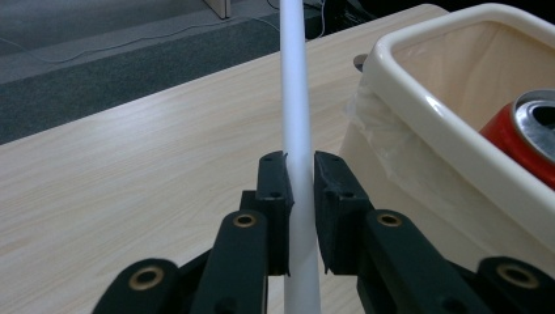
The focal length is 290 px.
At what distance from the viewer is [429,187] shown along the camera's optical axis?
0.147 metres

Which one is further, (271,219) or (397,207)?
(397,207)

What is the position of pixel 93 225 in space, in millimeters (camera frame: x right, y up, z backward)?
(-153, -57, -235)

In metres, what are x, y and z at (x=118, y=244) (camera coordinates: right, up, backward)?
(-0.129, -0.070, -0.229)

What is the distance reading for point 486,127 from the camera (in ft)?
0.494

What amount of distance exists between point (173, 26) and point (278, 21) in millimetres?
579

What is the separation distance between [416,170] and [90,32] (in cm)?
176.0

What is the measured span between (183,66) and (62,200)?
1220mm

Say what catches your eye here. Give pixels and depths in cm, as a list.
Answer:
- white straw (295, 118): 11.5 cm

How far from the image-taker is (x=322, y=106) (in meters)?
0.341

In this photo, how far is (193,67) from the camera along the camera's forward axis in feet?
4.403

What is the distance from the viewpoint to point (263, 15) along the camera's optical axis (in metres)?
1.661

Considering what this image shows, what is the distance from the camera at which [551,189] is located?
0.121 metres

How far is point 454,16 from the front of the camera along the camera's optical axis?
0.190 m

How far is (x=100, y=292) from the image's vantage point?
0.208 meters

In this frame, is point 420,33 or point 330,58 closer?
point 420,33

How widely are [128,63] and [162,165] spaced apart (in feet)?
4.187

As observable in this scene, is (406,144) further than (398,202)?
No
